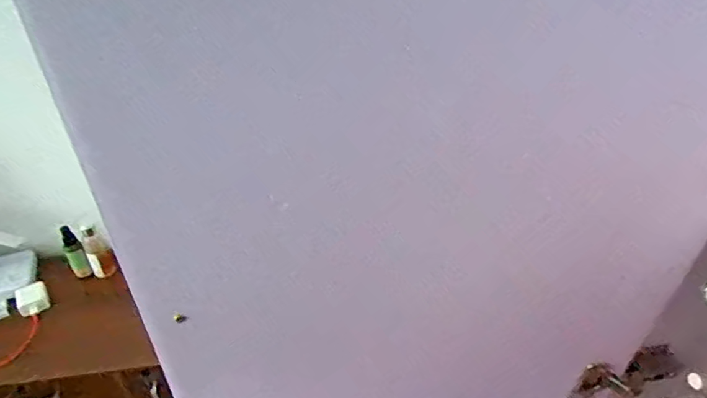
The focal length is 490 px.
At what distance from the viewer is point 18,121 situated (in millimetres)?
655

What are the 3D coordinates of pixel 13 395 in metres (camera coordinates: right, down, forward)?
(-0.626, 0.362, 0.908)

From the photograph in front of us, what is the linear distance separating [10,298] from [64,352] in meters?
0.161

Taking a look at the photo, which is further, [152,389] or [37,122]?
[152,389]

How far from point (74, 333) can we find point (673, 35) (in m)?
1.044

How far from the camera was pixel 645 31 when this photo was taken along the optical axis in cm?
26.1

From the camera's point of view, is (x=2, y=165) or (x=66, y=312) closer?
(x=2, y=165)

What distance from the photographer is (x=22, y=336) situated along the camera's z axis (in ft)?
3.048

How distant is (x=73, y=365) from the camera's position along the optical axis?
90.7cm

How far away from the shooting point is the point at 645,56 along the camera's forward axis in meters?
0.270

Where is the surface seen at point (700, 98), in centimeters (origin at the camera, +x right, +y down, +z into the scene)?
(19.5, -5.7, 27.7)

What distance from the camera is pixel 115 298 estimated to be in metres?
1.001

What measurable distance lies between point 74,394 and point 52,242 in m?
0.292

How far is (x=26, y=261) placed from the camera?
99.8cm

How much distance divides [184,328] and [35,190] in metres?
0.498

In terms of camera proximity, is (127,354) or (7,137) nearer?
(7,137)

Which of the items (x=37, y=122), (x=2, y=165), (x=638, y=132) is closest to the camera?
(x=638, y=132)

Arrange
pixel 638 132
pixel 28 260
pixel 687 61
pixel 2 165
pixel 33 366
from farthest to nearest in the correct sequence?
pixel 28 260 → pixel 33 366 → pixel 2 165 → pixel 638 132 → pixel 687 61

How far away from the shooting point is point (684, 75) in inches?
10.72

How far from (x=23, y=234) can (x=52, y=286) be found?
0.418ft

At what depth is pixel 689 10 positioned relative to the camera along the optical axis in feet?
0.827

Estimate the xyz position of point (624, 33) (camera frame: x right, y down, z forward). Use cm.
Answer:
(14.4, -8.8, 26.3)

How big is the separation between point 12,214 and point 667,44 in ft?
3.311
